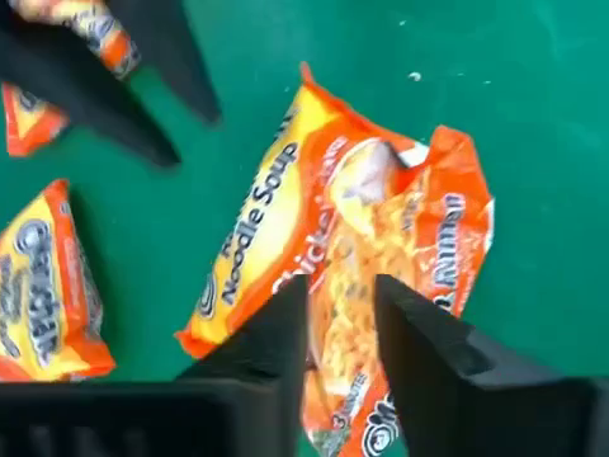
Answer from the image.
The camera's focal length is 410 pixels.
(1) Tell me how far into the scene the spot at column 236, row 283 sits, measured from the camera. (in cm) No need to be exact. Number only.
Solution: 16
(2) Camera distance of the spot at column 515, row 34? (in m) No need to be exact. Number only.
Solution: 0.18
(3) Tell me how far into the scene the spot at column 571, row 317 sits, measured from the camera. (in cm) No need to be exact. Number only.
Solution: 15
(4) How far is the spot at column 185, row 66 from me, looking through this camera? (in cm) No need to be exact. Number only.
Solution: 12
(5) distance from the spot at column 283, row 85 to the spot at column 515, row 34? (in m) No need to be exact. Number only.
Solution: 0.11
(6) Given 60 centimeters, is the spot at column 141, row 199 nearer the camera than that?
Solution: Yes
